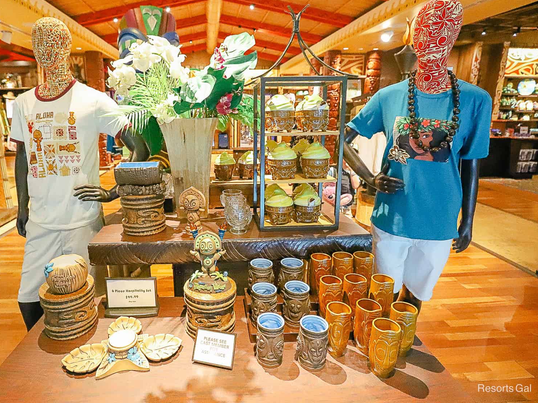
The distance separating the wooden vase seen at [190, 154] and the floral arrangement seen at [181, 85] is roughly 29 centimetres.
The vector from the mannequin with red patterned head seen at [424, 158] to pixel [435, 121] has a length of 15 centimetres.
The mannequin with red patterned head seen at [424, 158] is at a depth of 165 centimetres.
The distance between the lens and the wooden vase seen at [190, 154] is 172 centimetres.
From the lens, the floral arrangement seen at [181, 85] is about 163 centimetres away.
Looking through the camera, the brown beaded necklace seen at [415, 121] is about 163 centimetres away.
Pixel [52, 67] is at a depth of 183 centimetres.
